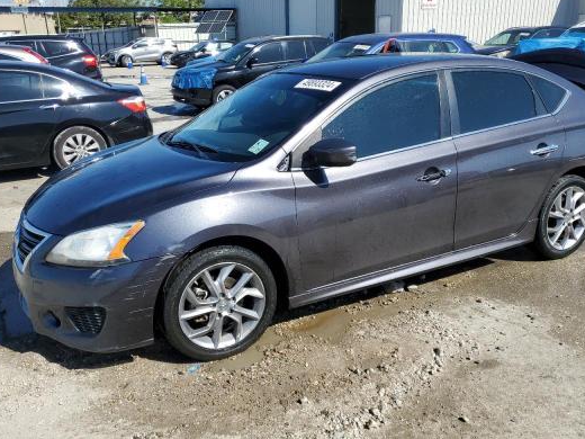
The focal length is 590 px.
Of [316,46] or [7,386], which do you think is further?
[316,46]

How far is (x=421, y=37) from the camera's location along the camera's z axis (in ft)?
38.3

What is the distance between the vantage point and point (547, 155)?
4.35 m

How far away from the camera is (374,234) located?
12.1 feet

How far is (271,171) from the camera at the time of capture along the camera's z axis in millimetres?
3399

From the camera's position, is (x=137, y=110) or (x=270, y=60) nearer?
(x=137, y=110)

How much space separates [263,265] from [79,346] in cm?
110

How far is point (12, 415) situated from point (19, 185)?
508 cm

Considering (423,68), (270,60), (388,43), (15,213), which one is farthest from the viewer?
(270,60)

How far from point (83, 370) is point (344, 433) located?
1544 millimetres

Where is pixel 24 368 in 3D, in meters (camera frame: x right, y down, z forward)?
(-1.54, 0.85, 3.36)

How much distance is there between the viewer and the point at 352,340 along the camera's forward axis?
3.64 m

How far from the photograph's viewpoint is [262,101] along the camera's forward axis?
4.12 meters

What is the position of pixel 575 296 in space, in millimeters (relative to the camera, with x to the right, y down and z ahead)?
(2012, 548, 4194)

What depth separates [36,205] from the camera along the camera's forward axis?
3612 mm

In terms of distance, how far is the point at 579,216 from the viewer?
15.6 feet

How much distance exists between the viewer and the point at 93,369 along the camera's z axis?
3.35 m

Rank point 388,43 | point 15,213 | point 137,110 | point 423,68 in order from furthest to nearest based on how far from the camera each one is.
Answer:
point 388,43
point 137,110
point 15,213
point 423,68

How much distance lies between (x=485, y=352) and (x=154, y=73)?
24.3m

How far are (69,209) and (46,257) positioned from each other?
0.32m

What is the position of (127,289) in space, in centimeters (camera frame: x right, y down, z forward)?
(-86, 37, 306)

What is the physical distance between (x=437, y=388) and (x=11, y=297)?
305cm

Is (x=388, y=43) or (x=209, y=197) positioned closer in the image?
(x=209, y=197)
